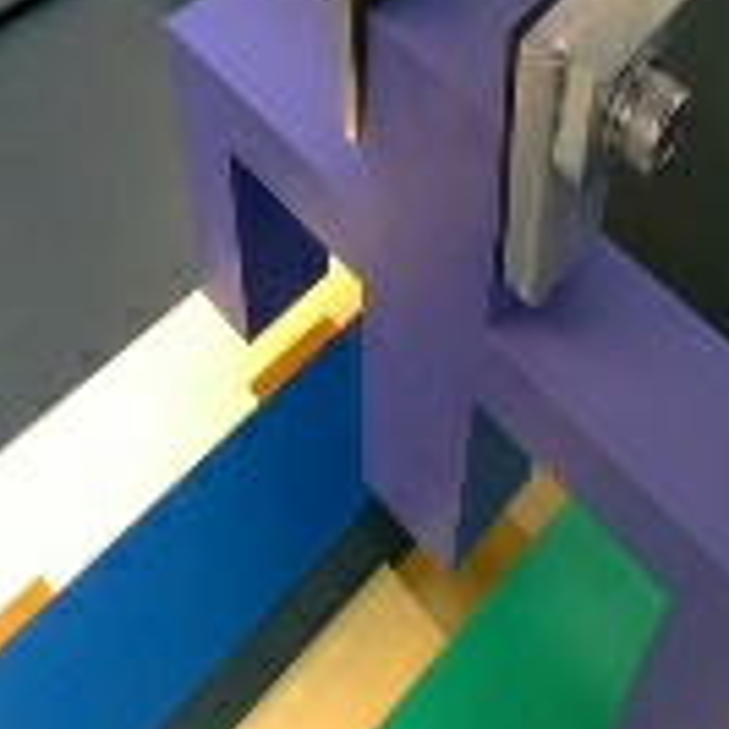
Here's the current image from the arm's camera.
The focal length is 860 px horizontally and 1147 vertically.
Give me the depth of the spot at pixel (320, 567). Report lengths in inches.
Approx. 8.2 inches.
what is distance of the spot at pixel (271, 452) to the camera
Report lengths in inches.
Approx. 8.7 inches.
What depth would a depth sensor at the camera report for the spot at pixel (627, 633), in inches?
Approx. 7.6 inches.
Give me the depth of the spot at pixel (326, 600). Report lengths in inches.
Approx. 8.6 inches.
From where this photo was taken, how far away is the spot at pixel (134, 35), in inches?
Approx. 17.4 inches.
How far back from the lens is the spot at pixel (605, 265), in inches?
Approx. 6.2 inches.
How far is the spot at pixel (709, 24) from where the picture was taken, in inches?
Approx. 10.9 inches.
